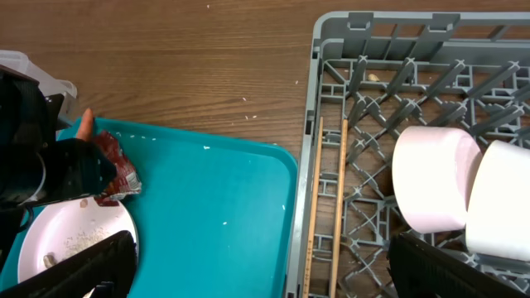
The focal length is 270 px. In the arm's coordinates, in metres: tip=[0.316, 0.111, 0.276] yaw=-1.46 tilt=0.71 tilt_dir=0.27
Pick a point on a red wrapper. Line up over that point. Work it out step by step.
Red wrapper: pixel (126, 185)
Spot straight below the gripper: (287, 231)
Offset right in the picture ≈ -0.234 m
Offset up in the picture ≈ 0.059 m
Picture right, in the arm's axes = (cos(yaw), sin(yaw)) = (cos(-1.46), sin(-1.46)) = (0.111, -0.994)
Picture up, in the arm's axes = (-sin(yaw), cos(yaw)) = (0.994, 0.111)
Move = offset right * picture right + offset up * picture up = -0.234 * (0.111, -0.994) + 0.059 * (0.994, 0.111) = (0.033, 0.239) m
Goal = tip + move = (0.316, 0.111) + (0.033, 0.239) = (0.349, 0.350) m
Length of the move = sqrt(0.033^2 + 0.239^2) = 0.241 m
Lined up before moving (within 0.02 m)? 0.241 >= 0.02, so no
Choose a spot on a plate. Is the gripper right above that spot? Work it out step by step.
Plate: pixel (74, 223)
Spot straight below the gripper: (287, 231)
Offset right in the picture ≈ -0.333 m
Offset up in the picture ≈ 0.004 m
Picture right, in the arm's axes = (cos(yaw), sin(yaw)) = (cos(-1.46), sin(-1.46)) = (0.111, -0.994)
Picture up, in the arm's axes = (-sin(yaw), cos(yaw)) = (0.994, 0.111)
Move = offset right * picture right + offset up * picture up = -0.333 * (0.111, -0.994) + 0.004 * (0.994, 0.111) = (-0.033, 0.331) m
Goal = tip + move = (0.316, 0.111) + (-0.033, 0.331) = (0.283, 0.442) m
Length of the move = sqrt((-0.033)^2 + 0.331^2) = 0.333 m
Lined up (within 0.02 m)? 0.333 >= 0.02, so no
